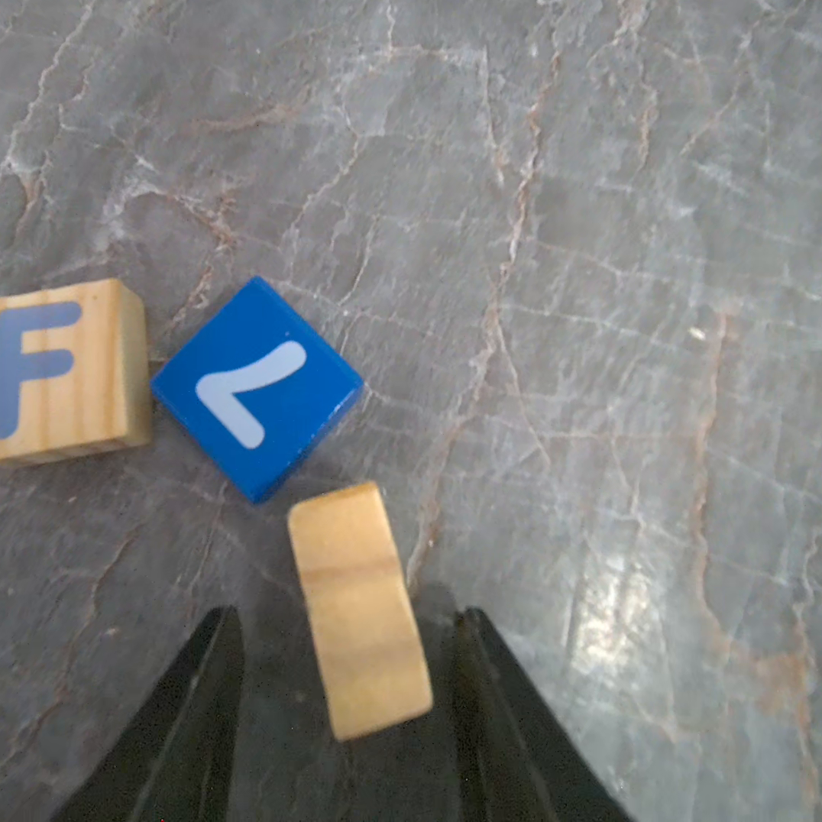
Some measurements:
Is the wooden block near [363, 626] small enough across to fit a 1.1 in opening? Return a boolean.
True
Can you tell how far the wooden block near [363, 626] is from the camera? No need to be exact. Tell me briefly.
Roughly 3 in from the viewpoint.
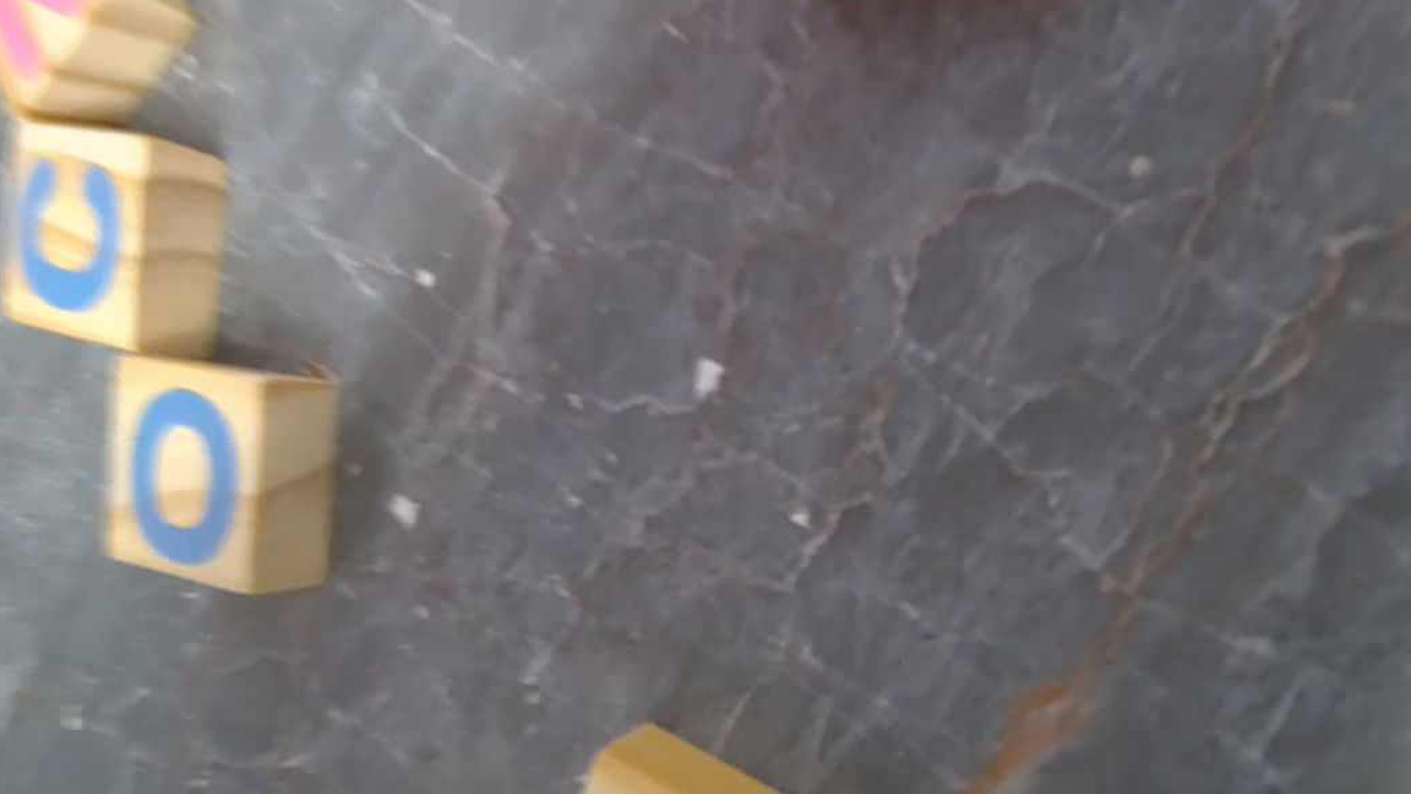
Can you tell how far the pale-wood block near [222, 439] is from the camera? No need to be exact. Tell me briefly.
Roughly 5 in from the viewpoint.
